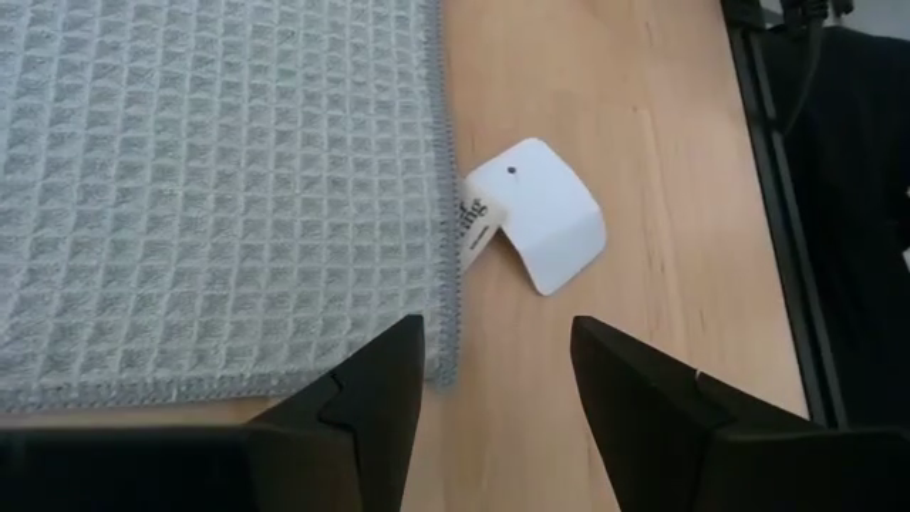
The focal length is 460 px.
Lining my fingers up with the tag at (541, 214) takes a sideways move of 1.6 cm to the right.
Seen from the wrist camera, the tag at (541, 214) sits off the gripper axis vertically, at 1.9 cm up.
